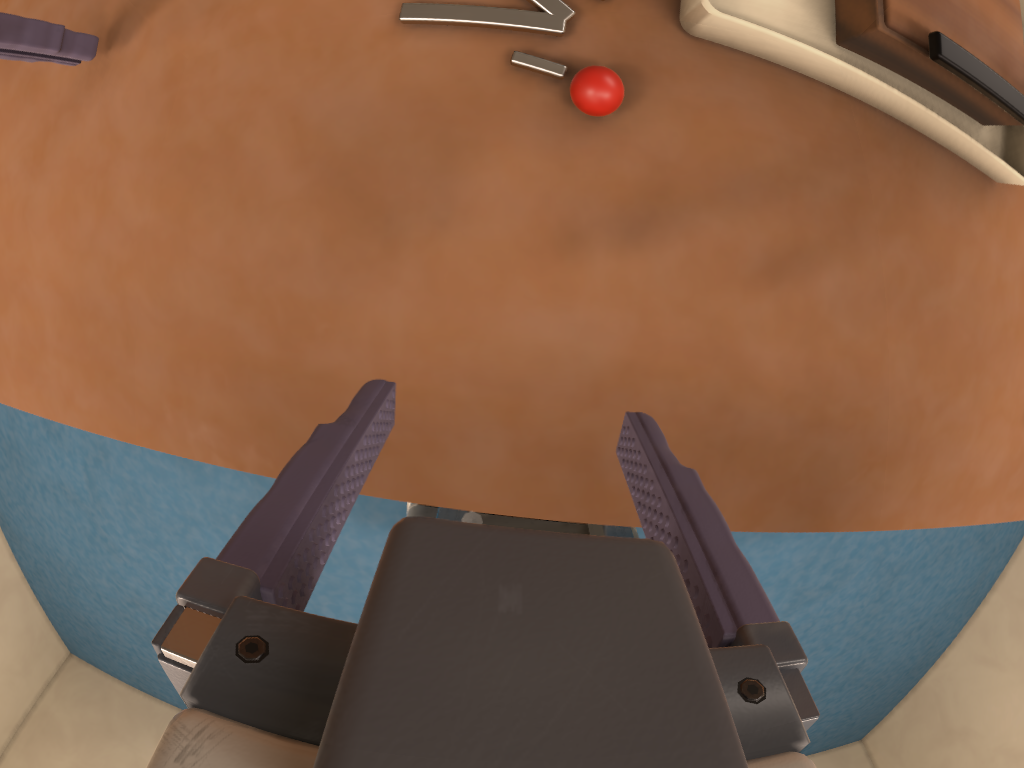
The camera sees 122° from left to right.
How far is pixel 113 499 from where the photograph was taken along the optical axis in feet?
4.69

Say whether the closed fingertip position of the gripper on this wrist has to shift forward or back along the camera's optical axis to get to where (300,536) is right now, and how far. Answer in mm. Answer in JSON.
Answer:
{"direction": "back", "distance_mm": 83}

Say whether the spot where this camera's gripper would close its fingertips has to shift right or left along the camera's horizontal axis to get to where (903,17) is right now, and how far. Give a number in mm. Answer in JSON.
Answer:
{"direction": "right", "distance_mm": 218}

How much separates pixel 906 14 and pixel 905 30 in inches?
0.45

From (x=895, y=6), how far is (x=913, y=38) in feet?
0.07

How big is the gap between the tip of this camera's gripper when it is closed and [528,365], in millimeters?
116

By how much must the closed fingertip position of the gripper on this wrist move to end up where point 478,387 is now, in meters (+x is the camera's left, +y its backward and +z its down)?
(0.019, -0.119, -0.010)

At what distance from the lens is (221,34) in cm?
20.3

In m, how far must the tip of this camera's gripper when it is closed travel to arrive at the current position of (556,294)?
0.12

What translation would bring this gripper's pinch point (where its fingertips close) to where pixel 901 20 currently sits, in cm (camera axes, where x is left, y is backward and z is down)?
(-21.6, 2.2, -21.2)

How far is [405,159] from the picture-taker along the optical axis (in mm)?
238

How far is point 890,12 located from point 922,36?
0.03m

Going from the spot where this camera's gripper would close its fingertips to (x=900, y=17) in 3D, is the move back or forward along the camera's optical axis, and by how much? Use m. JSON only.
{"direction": "back", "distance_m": 0.023}

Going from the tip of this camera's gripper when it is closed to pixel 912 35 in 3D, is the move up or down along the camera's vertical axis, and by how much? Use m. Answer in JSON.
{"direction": "up", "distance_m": 0.206}

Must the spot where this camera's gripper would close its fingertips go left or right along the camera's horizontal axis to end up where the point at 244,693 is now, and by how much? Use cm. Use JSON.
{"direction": "left", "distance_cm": 3.1}

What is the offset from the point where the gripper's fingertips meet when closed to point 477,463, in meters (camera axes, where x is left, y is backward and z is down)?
(0.021, -0.138, 0.039)

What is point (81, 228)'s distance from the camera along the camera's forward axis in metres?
0.24

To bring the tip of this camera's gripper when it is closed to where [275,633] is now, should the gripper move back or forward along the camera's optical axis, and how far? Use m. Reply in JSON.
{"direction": "back", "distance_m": 0.116}

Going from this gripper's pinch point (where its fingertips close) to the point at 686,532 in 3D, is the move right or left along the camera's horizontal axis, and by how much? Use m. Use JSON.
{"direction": "right", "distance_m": 0.042}

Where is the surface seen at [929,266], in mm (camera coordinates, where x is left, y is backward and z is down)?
(-303, -248, -85)
